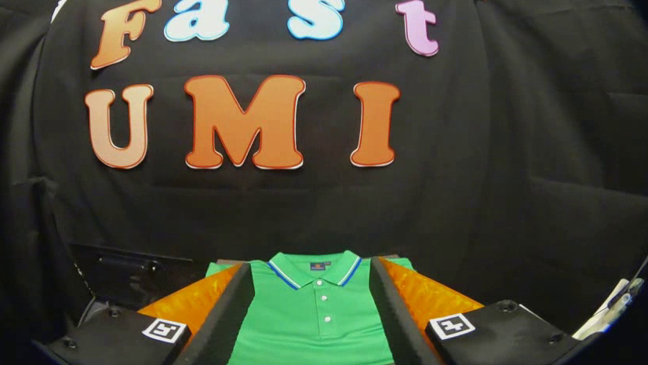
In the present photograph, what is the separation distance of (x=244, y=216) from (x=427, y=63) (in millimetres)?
855

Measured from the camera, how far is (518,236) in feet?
2.805

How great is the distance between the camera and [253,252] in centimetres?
72.8

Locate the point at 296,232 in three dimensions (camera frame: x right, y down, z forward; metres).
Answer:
(-0.079, 0.173, 0.739)

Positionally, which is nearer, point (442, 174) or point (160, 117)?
point (160, 117)

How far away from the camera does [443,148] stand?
2.773 ft

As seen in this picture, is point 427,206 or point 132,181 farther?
point 427,206

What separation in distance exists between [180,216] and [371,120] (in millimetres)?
659

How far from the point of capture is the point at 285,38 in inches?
24.04

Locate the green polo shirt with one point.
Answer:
(311, 324)

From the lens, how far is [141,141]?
0.577 meters

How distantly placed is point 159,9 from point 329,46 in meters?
0.584

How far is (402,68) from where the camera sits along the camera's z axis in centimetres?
73.7

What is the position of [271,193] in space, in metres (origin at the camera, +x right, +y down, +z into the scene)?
(-0.144, 0.037, 0.695)

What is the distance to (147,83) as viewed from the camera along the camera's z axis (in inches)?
21.05

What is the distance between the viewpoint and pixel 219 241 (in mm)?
700

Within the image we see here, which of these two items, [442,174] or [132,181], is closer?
[132,181]

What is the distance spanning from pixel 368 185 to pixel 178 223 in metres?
0.595
